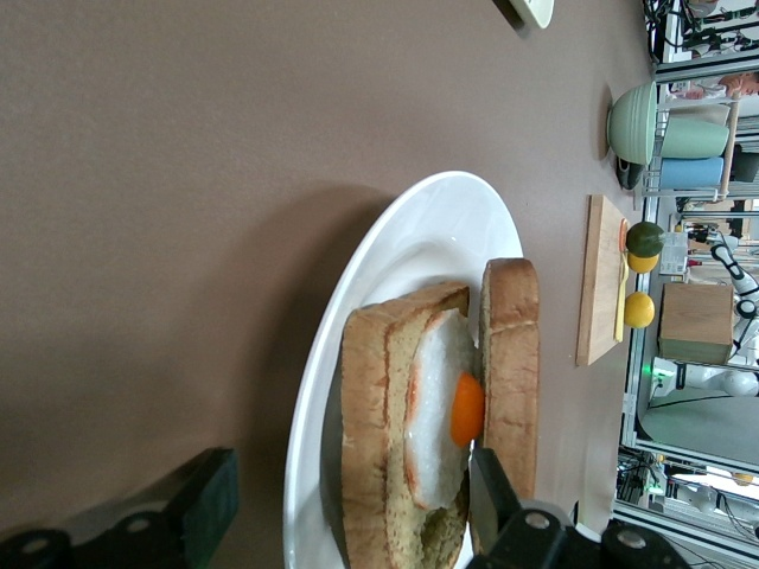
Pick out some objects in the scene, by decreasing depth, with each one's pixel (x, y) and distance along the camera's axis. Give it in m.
- yellow lemon: [639, 308]; 0.959 m
- light green bowl: [683, 138]; 0.929 m
- yellow lemon: [638, 264]; 0.907 m
- green avocado: [645, 240]; 0.830 m
- light green bowl: [631, 120]; 0.668 m
- wooden cutting board: [603, 260]; 0.667 m
- white oval plate: [446, 225]; 0.218 m
- fried egg: [434, 465]; 0.188 m

